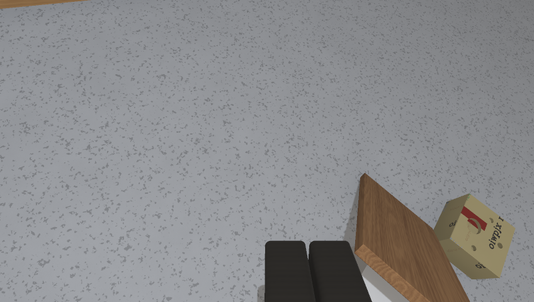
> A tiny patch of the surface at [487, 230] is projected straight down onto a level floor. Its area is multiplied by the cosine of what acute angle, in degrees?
0
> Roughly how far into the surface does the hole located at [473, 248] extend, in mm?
5
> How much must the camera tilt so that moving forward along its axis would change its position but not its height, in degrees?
62
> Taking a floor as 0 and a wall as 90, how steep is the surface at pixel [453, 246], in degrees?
89
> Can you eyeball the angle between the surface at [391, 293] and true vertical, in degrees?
90
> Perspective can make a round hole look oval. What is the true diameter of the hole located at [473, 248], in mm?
7
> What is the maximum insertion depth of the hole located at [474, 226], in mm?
5
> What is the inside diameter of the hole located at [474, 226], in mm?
21
